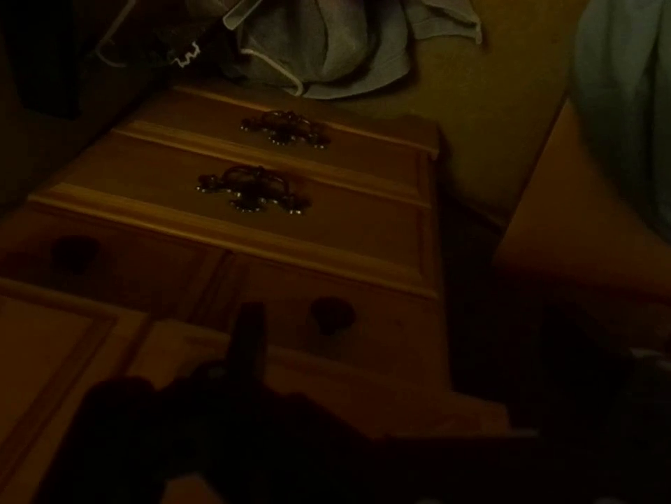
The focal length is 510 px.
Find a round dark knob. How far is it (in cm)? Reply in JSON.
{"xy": [333, 313], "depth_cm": 35.5}
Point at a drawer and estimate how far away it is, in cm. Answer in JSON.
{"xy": [131, 268], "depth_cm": 38.3}
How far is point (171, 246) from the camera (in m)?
0.414
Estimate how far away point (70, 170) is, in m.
0.466
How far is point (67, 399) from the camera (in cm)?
20.9
